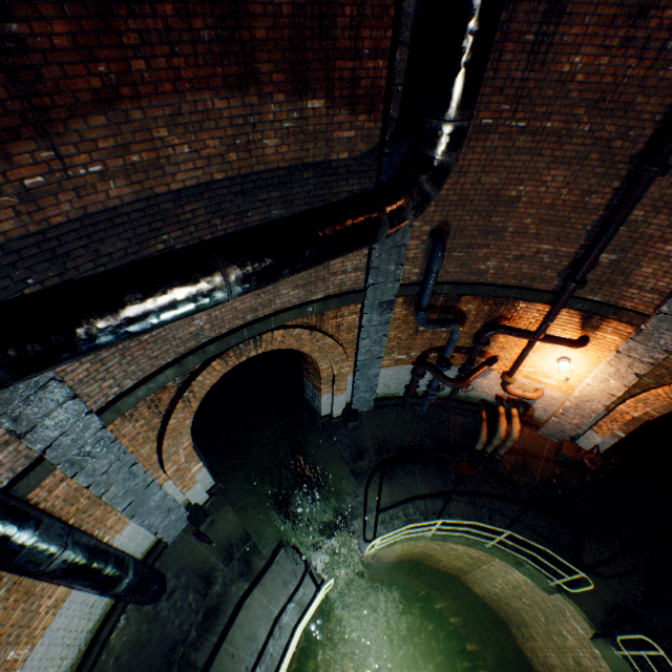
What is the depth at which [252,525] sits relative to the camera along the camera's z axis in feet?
26.8

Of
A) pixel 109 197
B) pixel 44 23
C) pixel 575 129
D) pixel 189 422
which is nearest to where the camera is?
pixel 44 23

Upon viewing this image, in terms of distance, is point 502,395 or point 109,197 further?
point 502,395

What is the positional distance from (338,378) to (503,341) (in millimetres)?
4072

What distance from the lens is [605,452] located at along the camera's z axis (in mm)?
9102

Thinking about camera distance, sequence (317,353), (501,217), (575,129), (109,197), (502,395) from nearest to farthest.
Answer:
1. (109,197)
2. (575,129)
3. (501,217)
4. (317,353)
5. (502,395)

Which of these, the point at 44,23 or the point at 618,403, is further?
the point at 618,403

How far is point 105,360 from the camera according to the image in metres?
4.42

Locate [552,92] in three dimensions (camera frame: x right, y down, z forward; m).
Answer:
(2.96, -3.31, 4.58)

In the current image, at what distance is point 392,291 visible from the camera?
666 cm

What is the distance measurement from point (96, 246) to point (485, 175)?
5534 mm

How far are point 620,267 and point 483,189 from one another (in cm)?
302

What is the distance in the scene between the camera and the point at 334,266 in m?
6.04

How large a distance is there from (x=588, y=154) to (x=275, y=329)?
18.8 feet

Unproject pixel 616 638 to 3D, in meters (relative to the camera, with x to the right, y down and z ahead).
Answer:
(5.61, 6.05, 6.71)

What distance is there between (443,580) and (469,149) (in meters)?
14.3

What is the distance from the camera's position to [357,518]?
27.5 feet

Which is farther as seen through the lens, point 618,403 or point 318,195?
point 618,403

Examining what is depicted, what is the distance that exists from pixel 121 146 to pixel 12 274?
1624 millimetres

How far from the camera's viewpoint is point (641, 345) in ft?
21.9

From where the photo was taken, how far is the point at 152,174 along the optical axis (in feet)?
12.1

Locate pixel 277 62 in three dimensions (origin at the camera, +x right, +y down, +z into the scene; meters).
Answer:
(-0.64, -3.01, 3.69)

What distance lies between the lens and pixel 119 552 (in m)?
5.45
